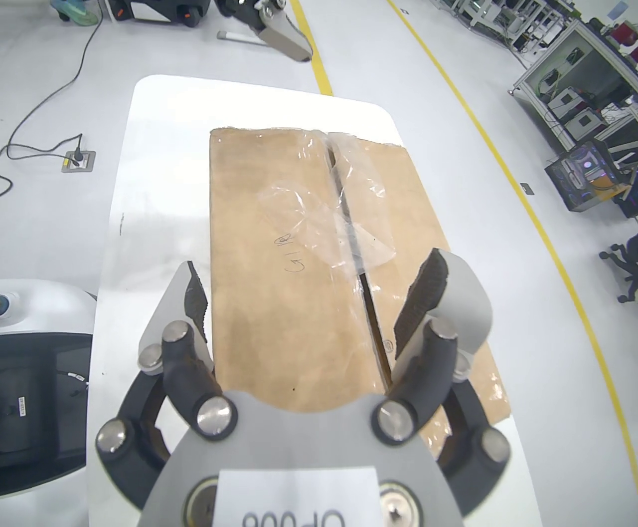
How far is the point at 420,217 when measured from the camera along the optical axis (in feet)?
0.85

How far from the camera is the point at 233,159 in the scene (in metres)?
0.23

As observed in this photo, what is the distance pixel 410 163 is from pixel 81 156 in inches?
52.37

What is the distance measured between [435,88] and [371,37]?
78.0cm

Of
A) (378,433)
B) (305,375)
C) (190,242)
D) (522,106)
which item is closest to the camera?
(378,433)

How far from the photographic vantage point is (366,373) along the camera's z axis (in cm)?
17.7

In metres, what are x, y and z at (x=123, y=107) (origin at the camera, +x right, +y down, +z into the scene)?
(-0.906, -0.742, 1.137)

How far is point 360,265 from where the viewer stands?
213 millimetres

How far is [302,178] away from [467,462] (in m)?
0.23

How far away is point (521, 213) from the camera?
167.0cm

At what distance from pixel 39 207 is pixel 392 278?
4.250ft

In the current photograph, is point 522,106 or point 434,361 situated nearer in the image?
point 434,361

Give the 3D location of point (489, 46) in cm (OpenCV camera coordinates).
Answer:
(271.6, -311.5, 315.0)

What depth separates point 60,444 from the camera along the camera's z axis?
1.547ft

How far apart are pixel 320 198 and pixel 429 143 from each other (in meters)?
1.86

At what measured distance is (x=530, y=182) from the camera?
6.183ft

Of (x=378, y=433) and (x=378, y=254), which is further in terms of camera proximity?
(x=378, y=254)

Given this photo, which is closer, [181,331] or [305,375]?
[181,331]

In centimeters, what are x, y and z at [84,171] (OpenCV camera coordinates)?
(-93.0, -35.6, 96.2)

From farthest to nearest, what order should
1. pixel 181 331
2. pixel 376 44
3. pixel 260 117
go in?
pixel 376 44 → pixel 260 117 → pixel 181 331

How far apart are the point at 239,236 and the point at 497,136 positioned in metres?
2.78

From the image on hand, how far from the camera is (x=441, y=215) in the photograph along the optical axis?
4.693 ft

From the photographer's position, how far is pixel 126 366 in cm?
27.6
